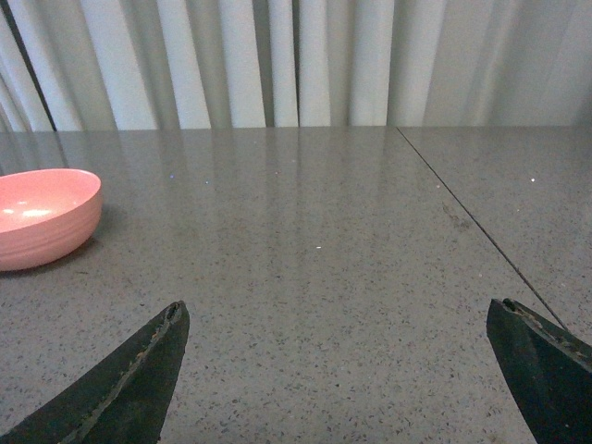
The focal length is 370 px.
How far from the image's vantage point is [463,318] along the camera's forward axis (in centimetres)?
27.1

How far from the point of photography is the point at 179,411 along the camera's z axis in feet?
0.686

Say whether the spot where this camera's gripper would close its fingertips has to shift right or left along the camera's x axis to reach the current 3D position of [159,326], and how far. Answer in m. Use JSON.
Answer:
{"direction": "left", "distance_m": 0.040}

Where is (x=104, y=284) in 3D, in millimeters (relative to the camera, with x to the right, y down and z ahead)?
(-161, 49, 307)

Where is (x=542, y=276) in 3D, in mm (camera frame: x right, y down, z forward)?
(213, 43, 315)

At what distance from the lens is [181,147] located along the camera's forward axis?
0.622m

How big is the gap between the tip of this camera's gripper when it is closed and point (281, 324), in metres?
0.175

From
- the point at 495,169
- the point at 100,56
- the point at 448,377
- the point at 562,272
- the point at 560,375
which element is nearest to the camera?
the point at 560,375

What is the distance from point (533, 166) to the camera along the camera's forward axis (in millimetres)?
539

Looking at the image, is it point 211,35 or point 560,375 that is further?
point 211,35

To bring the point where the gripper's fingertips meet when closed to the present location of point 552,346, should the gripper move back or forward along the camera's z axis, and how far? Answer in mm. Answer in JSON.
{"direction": "back", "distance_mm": 23}

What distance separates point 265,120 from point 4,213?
48.3 centimetres

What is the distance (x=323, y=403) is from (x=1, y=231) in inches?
10.23

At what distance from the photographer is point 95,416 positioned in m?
0.062

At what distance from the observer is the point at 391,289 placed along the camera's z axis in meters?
0.300

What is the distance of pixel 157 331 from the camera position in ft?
0.274

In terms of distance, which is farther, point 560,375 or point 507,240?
point 507,240

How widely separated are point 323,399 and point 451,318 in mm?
118

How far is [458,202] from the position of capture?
0.436 m

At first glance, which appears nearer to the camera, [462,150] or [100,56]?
[462,150]

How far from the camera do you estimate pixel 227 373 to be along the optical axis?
0.231 meters

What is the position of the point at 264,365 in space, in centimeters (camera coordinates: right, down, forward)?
(-2.1, 9.0, 23.6)

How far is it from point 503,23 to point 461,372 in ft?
2.241

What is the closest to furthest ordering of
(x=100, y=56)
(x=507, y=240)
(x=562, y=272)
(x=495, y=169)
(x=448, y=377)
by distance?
1. (x=448, y=377)
2. (x=562, y=272)
3. (x=507, y=240)
4. (x=495, y=169)
5. (x=100, y=56)

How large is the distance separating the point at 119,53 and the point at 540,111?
0.815 meters

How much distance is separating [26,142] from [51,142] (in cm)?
4.7

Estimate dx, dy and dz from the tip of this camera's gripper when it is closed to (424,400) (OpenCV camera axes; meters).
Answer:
(0.067, 0.080, 0.113)
